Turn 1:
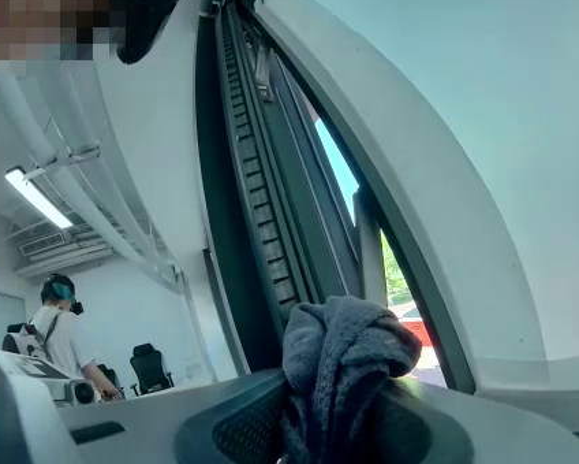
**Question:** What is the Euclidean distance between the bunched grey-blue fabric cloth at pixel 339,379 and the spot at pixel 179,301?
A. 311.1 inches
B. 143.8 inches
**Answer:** B

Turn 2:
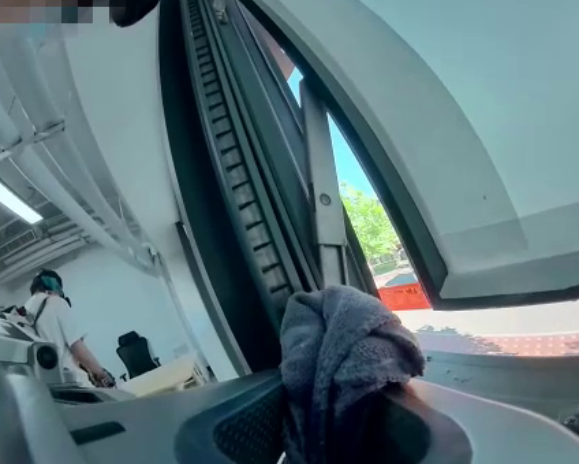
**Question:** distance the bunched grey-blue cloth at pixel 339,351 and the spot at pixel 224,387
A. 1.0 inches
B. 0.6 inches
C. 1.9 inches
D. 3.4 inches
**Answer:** C

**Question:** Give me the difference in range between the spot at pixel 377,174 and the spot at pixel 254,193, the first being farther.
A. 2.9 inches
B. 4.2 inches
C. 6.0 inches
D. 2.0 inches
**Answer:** D

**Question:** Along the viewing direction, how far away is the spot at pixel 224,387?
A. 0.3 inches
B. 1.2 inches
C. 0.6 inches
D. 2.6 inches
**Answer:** D

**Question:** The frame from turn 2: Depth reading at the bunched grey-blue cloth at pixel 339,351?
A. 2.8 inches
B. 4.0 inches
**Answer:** A

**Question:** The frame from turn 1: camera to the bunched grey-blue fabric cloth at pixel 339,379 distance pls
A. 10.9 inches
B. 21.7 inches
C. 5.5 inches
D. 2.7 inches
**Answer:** D

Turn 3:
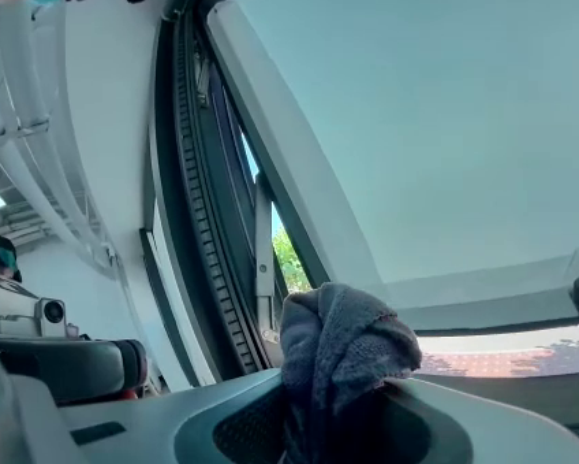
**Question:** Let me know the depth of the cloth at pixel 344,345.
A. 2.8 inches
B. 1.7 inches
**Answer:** A

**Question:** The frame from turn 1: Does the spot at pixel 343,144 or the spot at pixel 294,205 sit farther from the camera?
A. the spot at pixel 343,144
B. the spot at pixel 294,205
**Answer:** A

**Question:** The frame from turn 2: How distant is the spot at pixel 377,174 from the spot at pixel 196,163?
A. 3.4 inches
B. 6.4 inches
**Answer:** B

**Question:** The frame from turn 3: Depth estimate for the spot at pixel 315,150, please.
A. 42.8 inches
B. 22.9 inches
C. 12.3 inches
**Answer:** C

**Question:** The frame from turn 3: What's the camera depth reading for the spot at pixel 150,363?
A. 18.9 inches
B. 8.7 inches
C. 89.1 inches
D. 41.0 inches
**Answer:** C

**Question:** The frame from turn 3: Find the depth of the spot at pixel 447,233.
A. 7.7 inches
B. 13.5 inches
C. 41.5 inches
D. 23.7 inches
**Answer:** A

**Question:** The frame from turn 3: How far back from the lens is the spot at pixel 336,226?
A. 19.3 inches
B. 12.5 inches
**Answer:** B

